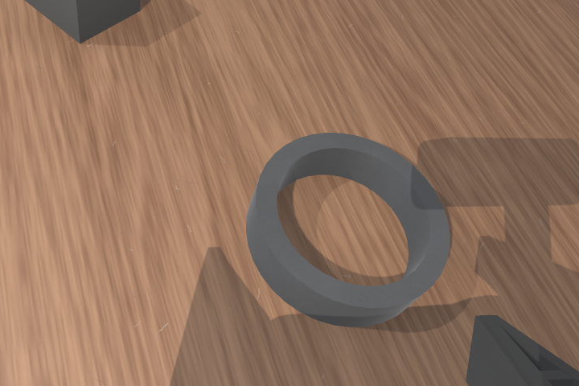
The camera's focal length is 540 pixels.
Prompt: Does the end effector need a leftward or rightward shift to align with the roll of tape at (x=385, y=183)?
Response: Right

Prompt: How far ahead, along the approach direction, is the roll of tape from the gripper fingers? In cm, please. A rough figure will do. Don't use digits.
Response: Eighteen centimetres

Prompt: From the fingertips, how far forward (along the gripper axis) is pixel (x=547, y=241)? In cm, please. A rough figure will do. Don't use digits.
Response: Nineteen centimetres

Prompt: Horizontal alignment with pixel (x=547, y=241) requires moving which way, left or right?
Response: Right

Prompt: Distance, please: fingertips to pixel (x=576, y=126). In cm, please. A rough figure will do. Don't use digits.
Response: Thirty-five centimetres

